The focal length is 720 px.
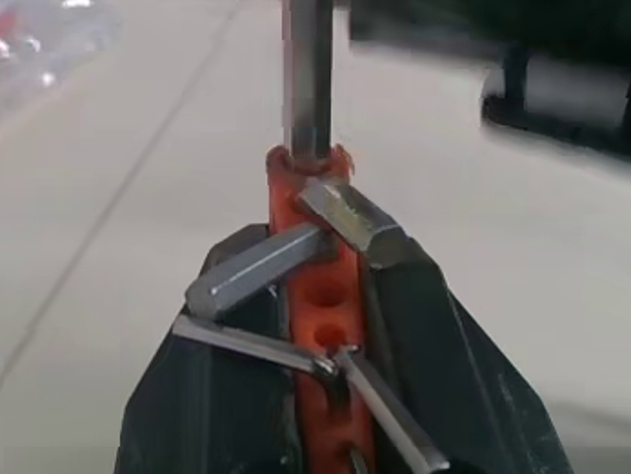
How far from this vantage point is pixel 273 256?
0.075 metres

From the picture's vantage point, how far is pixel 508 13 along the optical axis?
0.356 feet

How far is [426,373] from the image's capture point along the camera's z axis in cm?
6.7

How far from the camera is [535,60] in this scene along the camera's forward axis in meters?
0.112

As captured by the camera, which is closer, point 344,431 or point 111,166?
point 344,431

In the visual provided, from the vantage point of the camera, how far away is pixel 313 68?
0.273 feet

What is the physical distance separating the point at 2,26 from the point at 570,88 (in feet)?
1.373

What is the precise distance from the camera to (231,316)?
0.074m

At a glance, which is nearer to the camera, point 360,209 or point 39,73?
point 360,209

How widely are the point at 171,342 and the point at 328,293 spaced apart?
19 mm

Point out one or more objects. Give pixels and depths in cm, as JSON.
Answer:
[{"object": "hex key holder", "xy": [319, 296], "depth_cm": 7.9}]

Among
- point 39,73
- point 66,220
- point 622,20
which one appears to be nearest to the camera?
point 622,20

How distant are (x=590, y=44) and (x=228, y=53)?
17.70 inches

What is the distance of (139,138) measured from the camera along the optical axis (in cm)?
42.0

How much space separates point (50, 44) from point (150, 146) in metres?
0.111

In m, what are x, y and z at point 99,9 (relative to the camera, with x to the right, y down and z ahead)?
(-0.156, -0.164, 0.494)

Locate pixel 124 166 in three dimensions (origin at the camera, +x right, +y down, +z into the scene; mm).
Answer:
(-108, -40, 396)

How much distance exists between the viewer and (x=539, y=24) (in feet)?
0.355
